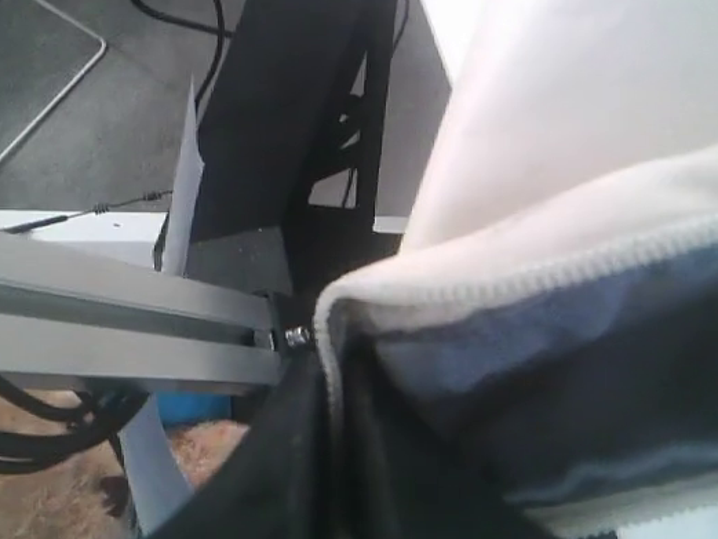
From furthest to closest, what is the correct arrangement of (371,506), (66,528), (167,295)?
(66,528) > (167,295) > (371,506)

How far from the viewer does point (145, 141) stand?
5.729 feet

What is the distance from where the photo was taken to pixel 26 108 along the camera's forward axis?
199.3 centimetres

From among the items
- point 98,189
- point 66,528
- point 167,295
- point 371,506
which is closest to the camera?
point 371,506

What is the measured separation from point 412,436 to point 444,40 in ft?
1.138

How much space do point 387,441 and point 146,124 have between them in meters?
1.813

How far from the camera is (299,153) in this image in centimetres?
49.8

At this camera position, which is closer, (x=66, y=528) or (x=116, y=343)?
(x=116, y=343)

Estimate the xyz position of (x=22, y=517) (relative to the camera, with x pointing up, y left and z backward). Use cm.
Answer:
(-9.6, 13.0, -26.5)

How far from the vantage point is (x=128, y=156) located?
69.26 inches

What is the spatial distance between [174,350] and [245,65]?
0.992 feet

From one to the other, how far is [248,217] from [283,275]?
2.22 inches

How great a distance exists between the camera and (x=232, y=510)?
0.074 meters

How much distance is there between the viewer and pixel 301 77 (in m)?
0.472

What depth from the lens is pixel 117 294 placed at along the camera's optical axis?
0.216m

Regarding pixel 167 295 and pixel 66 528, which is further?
pixel 66 528

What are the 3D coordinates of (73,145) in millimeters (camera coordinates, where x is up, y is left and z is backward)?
(348, 801, -1863)

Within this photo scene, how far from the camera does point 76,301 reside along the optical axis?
0.660 feet

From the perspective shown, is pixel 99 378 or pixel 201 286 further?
pixel 201 286

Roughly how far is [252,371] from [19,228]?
33.2 cm

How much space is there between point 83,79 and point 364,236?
163.2 centimetres

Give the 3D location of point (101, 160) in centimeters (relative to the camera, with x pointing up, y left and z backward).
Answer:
(29.4, 69.8, -180.0)

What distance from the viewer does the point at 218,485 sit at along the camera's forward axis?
80mm
